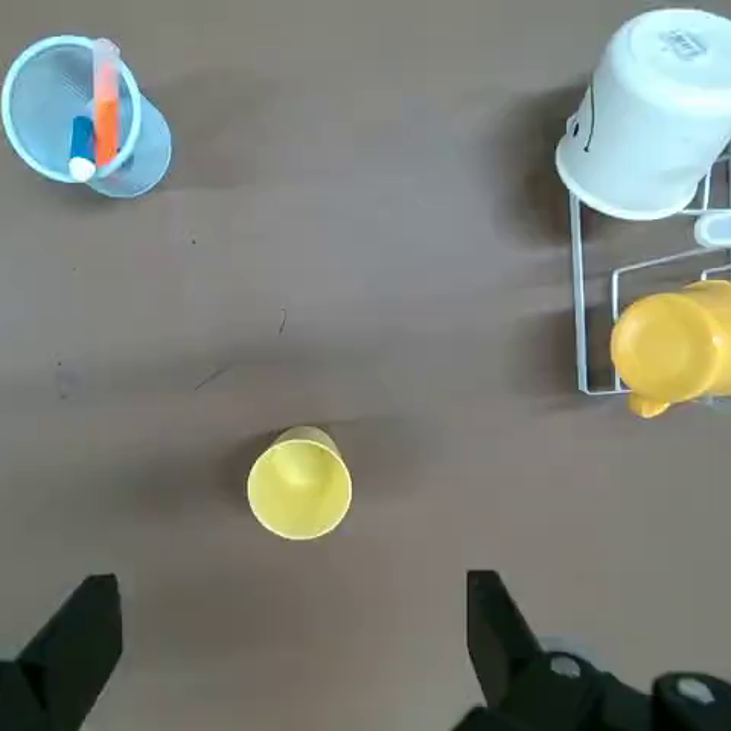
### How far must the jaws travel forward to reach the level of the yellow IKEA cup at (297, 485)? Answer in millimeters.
316 millimeters in the pointing direction.

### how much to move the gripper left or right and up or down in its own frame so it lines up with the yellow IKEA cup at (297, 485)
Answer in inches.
It's 0.8 inches to the left and 3.0 inches down.

